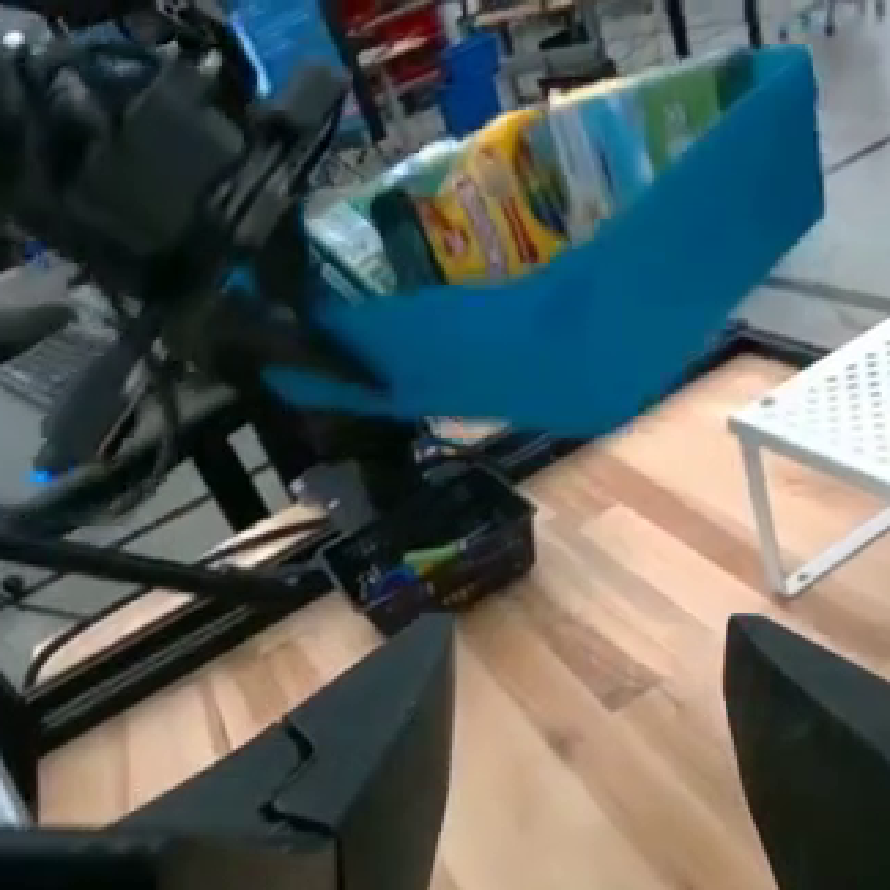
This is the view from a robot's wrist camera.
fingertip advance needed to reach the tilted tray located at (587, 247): 8.7 in.
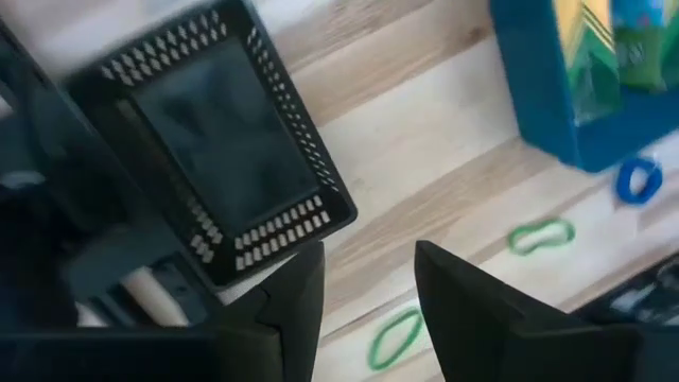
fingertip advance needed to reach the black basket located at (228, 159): 6.2 in.
